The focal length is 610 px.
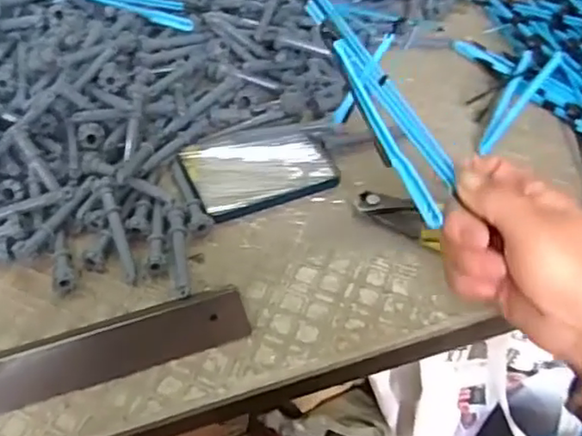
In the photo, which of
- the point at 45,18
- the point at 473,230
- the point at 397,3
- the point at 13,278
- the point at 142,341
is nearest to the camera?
the point at 473,230

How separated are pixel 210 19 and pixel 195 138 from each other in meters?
0.153

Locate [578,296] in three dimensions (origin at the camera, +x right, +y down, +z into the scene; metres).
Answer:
(0.144, 0.040, 0.331)

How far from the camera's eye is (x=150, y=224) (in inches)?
19.77

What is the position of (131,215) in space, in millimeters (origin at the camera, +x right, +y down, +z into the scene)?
(-138, -2, 510)

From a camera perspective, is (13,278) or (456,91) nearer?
(13,278)

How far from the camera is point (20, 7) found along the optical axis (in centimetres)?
63.6

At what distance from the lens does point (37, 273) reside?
481 mm

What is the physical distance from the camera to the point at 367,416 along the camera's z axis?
3.222 ft

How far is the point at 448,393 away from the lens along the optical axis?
33.56 inches

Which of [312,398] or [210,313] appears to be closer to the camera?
[210,313]

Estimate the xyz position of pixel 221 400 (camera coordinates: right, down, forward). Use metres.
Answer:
(-0.049, 0.125, 0.419)

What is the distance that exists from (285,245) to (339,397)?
0.592m

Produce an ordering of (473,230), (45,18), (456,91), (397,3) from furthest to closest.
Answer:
(397,3), (456,91), (45,18), (473,230)

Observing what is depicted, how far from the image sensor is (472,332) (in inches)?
19.25

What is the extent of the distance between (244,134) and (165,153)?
0.079 meters

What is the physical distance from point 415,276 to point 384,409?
52.5 centimetres

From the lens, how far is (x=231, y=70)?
0.604 m

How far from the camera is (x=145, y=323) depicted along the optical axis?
0.432 m

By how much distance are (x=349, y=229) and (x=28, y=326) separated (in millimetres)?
271

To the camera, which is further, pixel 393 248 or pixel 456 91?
pixel 456 91

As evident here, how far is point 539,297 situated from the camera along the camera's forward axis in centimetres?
34.1

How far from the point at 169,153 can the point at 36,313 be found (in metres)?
0.191
